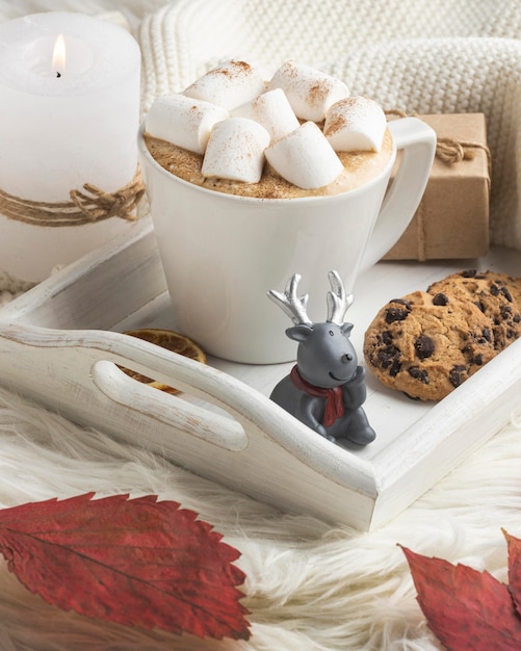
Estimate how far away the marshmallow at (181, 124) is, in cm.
66.8
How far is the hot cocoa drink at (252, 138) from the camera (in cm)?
66.7
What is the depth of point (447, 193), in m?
0.766
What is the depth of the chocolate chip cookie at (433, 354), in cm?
69.2
